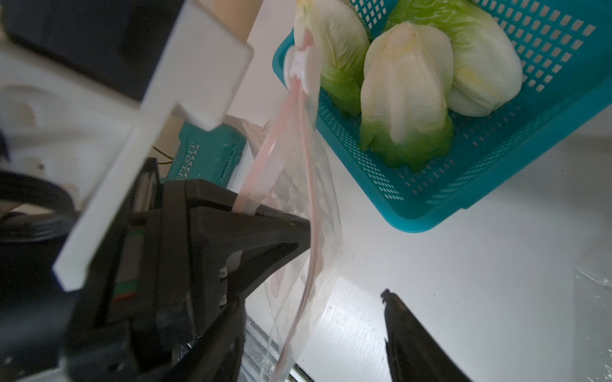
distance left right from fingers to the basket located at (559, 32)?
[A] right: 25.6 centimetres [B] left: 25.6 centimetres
[A]

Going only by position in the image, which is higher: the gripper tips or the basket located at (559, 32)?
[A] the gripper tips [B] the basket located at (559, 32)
[B]

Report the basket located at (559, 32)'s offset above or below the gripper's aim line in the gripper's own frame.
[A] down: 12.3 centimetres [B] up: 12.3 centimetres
[B]

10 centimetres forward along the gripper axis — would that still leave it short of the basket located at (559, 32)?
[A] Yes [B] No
[A]

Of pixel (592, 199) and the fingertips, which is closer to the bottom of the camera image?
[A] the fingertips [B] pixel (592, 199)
[A]

